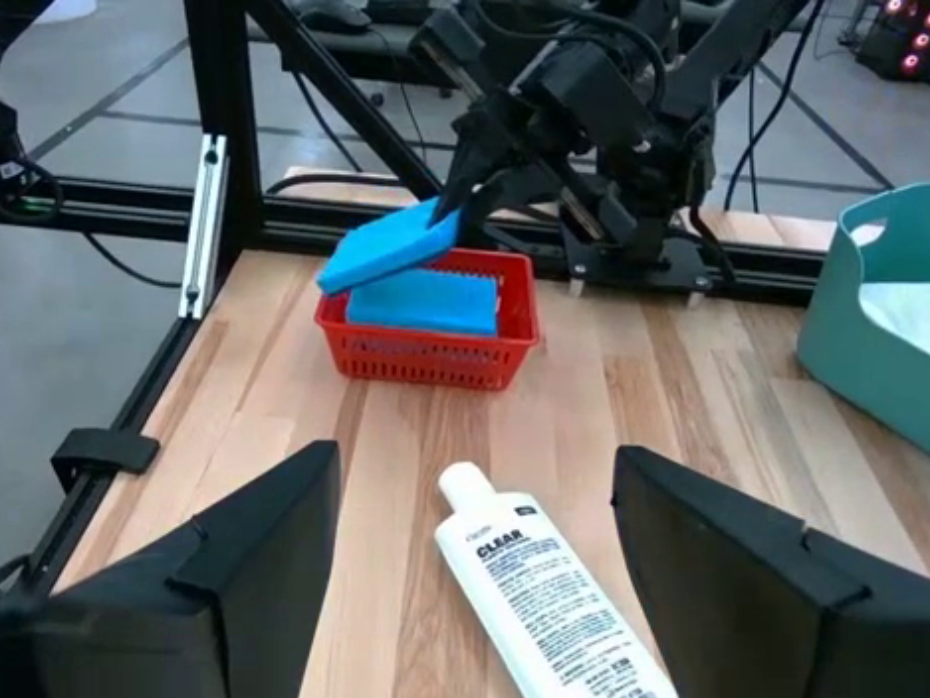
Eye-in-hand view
### fingers to the bottle at (578, 657) how far
230 mm.

### Is the closest approach of the TCP's axis to the red basket at (379, 353) within 40 mm? Answer yes or no.
No.

### Camera-to-red basket at (379, 353) range?
456 mm.

